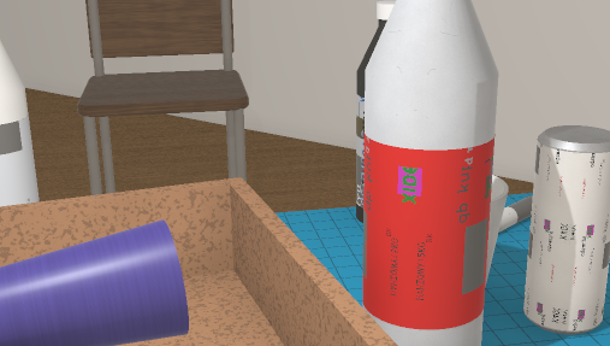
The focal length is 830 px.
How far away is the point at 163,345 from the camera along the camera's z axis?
54.8 centimetres

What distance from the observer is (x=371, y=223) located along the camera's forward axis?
0.491 meters

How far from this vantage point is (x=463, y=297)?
1.597ft

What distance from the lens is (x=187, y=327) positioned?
44.4 cm

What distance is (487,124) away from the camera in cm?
46.3

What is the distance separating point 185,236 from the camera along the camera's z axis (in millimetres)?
638

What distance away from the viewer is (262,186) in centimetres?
290.8

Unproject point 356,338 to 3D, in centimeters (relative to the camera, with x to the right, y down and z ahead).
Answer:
(2.6, 8.3, 41.7)

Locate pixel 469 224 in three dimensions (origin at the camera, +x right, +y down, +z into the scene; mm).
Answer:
(94, 30, 474)

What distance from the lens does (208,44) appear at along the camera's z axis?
2487 mm

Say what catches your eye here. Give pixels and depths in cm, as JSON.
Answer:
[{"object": "cup", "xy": [73, 299], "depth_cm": 41.9}, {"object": "can", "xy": [572, 227], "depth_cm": 53.3}]
